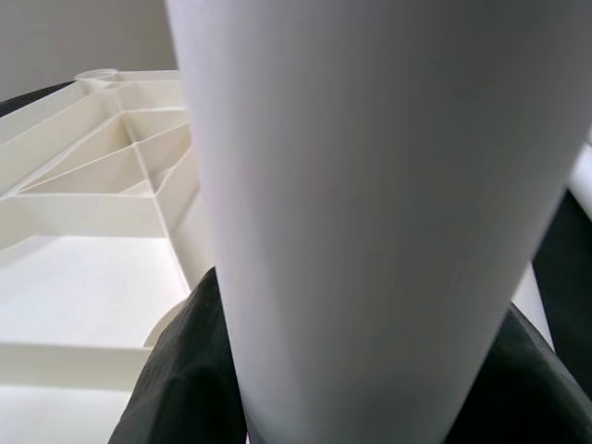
Check whether the distance from the camera to the spot at pixel (x=225, y=347) is below 10 centimeters. Reply YES or NO.

YES.

I'd like the distance from the camera to the spot at pixel (x=300, y=100). Tell me briefly.

It's roughly 4.3 centimeters from the lens.

What's the length of the vector from the spot at pixel (x=343, y=72) to the spot at pixel (x=225, y=347)? Tell me briefly.

4.6 centimeters

